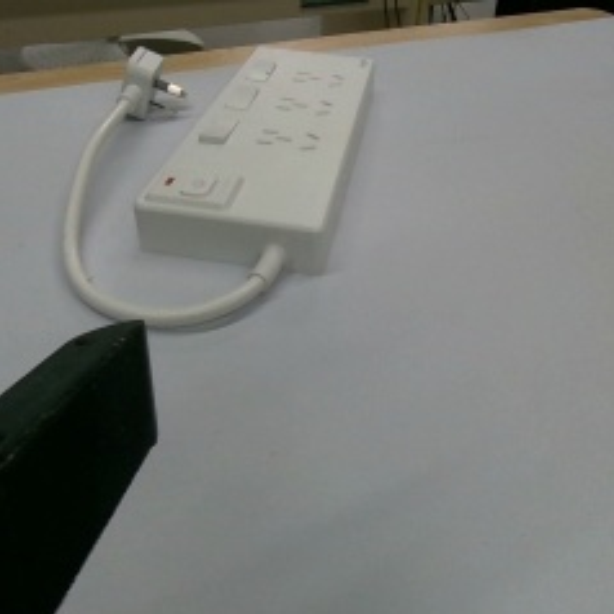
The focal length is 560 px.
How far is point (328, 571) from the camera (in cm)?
16.0
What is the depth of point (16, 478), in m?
0.06
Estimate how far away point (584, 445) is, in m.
0.20
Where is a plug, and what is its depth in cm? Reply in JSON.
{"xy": [145, 60], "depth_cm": 34.5}
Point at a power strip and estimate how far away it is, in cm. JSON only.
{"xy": [243, 189], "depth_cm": 25.9}
